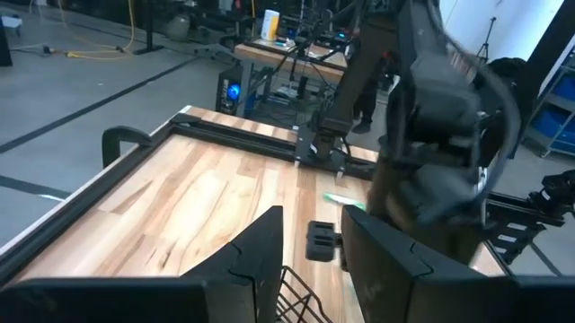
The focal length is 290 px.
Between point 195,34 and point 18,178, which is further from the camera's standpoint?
point 195,34

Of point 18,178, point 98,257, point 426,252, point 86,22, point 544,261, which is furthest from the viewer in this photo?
point 86,22

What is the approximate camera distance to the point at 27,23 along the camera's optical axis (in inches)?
156.60

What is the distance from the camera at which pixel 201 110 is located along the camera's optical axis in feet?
2.787

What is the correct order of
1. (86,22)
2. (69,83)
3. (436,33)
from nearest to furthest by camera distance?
(436,33), (69,83), (86,22)

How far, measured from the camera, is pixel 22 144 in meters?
1.871

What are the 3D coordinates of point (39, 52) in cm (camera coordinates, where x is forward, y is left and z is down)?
(329.0, 285.5, -127.9)

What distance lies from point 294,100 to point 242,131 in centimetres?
227.0

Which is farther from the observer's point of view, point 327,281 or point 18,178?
point 18,178

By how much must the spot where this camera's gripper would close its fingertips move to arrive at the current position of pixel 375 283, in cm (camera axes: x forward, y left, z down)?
(-3.3, -1.3, 1.3)

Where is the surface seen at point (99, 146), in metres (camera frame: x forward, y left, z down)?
(2.042, 1.343, -0.125)

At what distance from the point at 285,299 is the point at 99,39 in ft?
16.709

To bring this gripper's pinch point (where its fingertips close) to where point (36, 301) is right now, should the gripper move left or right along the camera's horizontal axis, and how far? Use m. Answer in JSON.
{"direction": "left", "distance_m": 0.041}

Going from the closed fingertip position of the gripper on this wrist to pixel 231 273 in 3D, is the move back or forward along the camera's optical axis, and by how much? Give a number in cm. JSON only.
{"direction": "back", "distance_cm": 5.1}

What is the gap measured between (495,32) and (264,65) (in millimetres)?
3797

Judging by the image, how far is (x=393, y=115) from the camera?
10.52 inches

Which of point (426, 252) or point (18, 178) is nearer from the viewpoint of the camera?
point (426, 252)

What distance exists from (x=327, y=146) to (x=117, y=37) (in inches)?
196.34

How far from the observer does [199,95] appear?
3.250 m

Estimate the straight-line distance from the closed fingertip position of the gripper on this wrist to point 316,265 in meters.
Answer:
0.372

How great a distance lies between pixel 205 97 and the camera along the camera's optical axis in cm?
323.2

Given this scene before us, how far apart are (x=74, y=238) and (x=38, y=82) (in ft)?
10.303

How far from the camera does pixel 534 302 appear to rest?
0.036 m

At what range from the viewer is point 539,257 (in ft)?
6.602

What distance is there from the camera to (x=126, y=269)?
1.231 ft

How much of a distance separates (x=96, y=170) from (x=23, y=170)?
14.24 inches

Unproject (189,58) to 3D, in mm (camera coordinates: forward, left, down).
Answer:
(4369, 1508, -1593)
